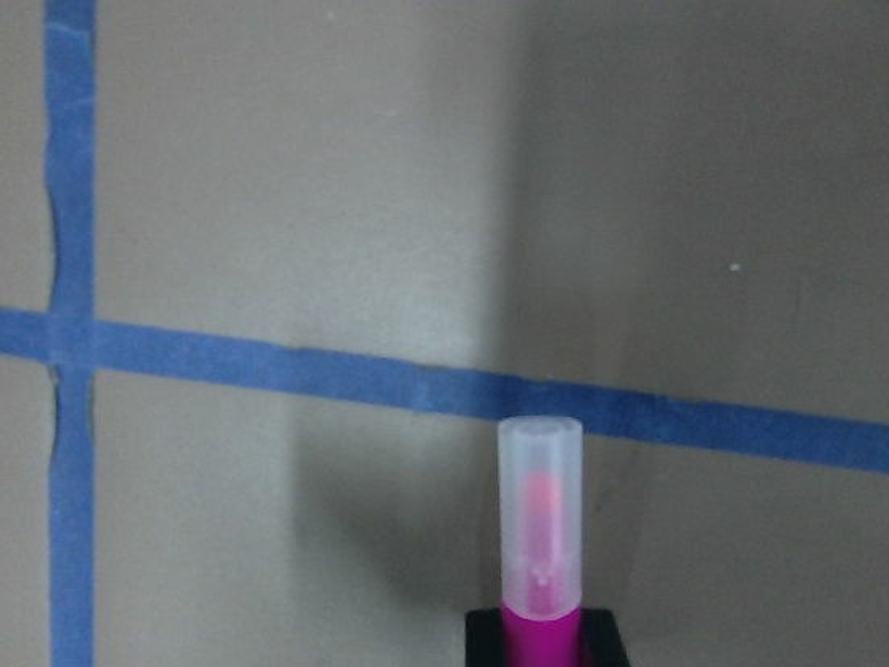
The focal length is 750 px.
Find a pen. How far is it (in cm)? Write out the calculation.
Position in the image: (538, 447)
Edges: (503, 594), (580, 594)
Apparent span = 580 - 503 = 77 px
Actual span: about 1.5 cm
Depth = focal length * actual span / apparent span = 750 * 1.5 / 77 = 14.6 cm
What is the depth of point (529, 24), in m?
0.134
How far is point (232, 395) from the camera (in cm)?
15.2
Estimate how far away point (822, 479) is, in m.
0.150
